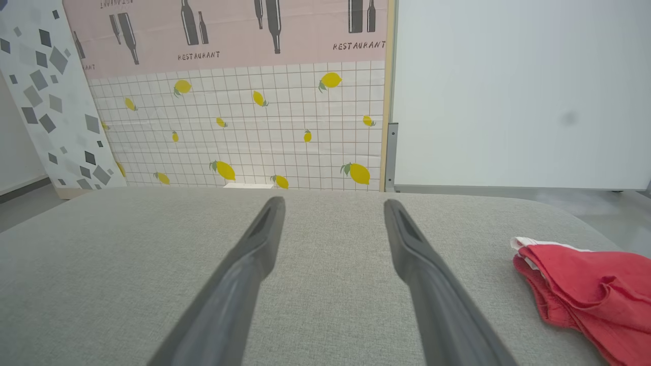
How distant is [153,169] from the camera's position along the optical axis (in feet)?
3.819

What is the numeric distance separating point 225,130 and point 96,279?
805 millimetres

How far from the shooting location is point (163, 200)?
50.1cm

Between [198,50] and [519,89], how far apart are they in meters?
1.211

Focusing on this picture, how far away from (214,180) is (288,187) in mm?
345

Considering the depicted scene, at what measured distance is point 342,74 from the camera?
2.862 ft

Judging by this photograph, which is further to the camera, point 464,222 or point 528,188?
point 528,188

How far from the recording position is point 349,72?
0.866 meters

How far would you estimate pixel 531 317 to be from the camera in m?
0.238

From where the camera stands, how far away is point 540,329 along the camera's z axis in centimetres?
22.6

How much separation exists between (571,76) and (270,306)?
1.260 meters

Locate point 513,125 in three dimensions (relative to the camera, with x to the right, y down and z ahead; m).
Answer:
(0.749, -0.224, 0.991)

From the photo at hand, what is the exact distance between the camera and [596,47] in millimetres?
842

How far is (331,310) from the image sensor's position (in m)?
0.255

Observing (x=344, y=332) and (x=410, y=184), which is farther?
(x=410, y=184)

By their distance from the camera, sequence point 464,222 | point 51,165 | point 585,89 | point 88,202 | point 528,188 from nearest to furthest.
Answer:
1. point 464,222
2. point 88,202
3. point 585,89
4. point 528,188
5. point 51,165

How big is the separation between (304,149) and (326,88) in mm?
243

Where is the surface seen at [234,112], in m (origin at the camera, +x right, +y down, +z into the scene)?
(-0.357, -0.273, 0.989)

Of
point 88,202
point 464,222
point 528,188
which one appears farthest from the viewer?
point 528,188

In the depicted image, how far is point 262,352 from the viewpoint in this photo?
0.222 metres

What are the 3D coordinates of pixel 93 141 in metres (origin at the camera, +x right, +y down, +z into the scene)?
(-1.090, -0.191, 1.151)

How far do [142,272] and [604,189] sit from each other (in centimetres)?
160.7
